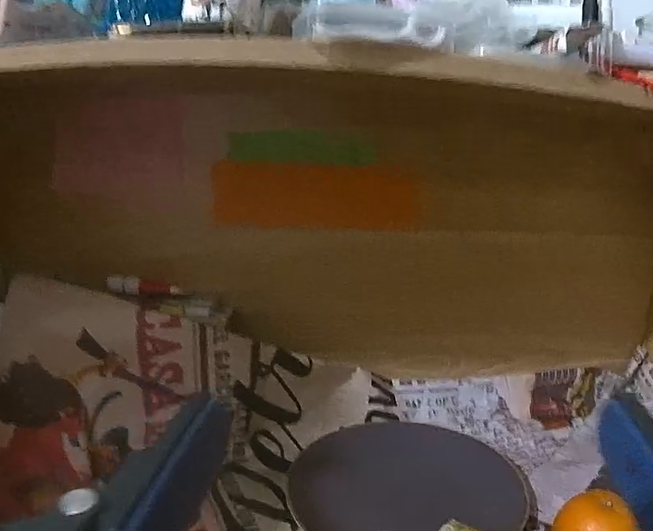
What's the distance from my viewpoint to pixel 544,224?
50.6 cm.
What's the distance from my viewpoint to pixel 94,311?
37.4 cm.
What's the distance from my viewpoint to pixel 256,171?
47.9 cm.
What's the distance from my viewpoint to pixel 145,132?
46.2 cm.
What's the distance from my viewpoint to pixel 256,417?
42.8 cm.
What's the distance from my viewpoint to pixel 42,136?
45.2 cm.
